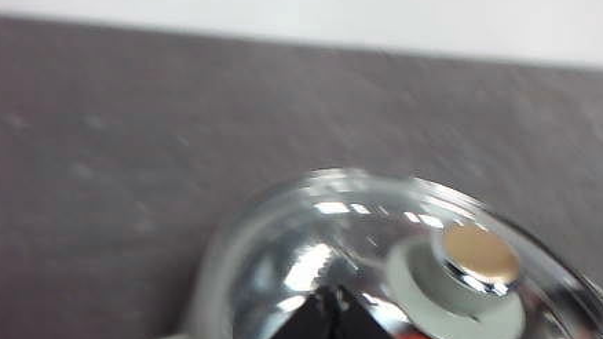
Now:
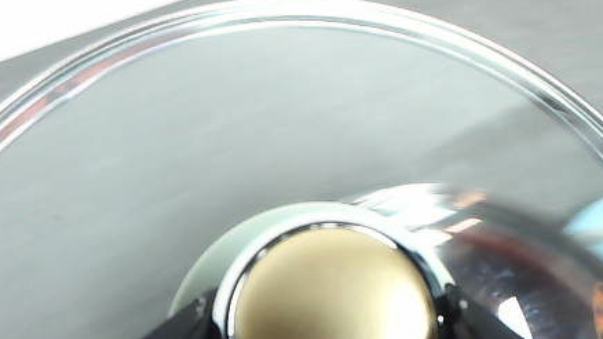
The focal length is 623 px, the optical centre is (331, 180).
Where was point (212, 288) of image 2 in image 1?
moved
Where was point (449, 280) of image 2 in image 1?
moved
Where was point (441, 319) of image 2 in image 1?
on the gripper
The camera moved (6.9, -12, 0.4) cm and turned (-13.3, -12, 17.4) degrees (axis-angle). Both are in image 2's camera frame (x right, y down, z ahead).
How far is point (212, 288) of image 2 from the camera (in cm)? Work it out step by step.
Same point in image 1: it moved, so can't triangulate
Depth by eye ≈ 13.6 cm
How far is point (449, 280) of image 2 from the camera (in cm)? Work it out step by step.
Same point in image 1: it moved, so can't triangulate
Depth by eye ≈ 12.5 cm
